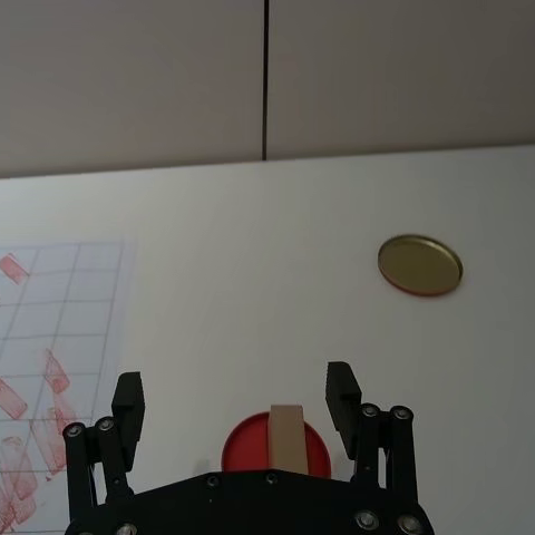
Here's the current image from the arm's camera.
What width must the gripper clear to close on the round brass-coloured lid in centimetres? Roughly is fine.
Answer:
~7 centimeters
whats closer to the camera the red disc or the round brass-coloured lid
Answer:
the red disc
